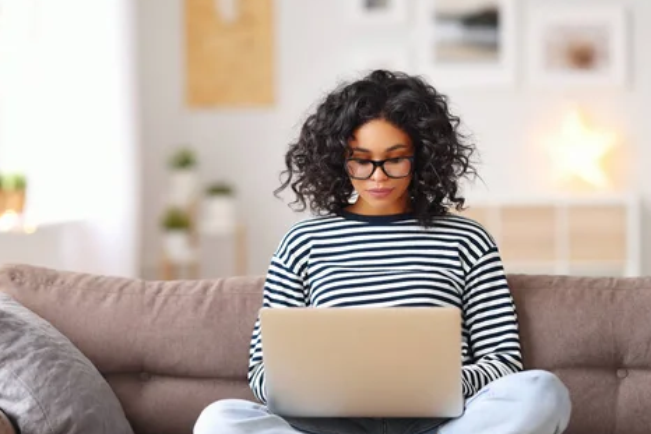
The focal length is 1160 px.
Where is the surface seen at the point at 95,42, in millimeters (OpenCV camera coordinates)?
(-1049, -797, 5321)

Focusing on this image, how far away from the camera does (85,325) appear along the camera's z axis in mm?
2460

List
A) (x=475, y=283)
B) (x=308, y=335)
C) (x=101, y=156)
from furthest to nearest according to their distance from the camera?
(x=101, y=156) → (x=475, y=283) → (x=308, y=335)

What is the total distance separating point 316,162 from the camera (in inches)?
96.7

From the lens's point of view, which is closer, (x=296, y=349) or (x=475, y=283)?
(x=296, y=349)

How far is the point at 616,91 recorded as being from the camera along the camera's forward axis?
19.8ft

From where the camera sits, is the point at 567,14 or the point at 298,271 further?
the point at 567,14

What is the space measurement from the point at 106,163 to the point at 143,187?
0.87 meters

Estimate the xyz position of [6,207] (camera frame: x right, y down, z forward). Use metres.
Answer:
(-1.26, -0.04, 4.59)

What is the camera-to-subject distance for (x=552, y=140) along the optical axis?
605cm

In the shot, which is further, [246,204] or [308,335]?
[246,204]

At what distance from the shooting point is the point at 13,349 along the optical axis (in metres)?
2.14

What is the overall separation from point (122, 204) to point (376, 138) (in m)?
3.18

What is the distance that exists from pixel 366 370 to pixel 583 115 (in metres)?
4.35

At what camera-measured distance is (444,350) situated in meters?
1.91

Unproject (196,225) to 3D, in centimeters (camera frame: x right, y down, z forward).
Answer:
(-69, 4, 618)

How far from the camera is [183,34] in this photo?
243 inches

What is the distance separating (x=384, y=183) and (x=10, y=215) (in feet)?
8.77

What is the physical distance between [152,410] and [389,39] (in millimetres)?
3977

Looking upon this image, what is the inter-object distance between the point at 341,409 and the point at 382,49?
4302 mm

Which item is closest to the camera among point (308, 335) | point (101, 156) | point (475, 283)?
point (308, 335)

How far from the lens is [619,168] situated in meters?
6.04

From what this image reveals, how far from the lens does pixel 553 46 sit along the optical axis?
19.8ft
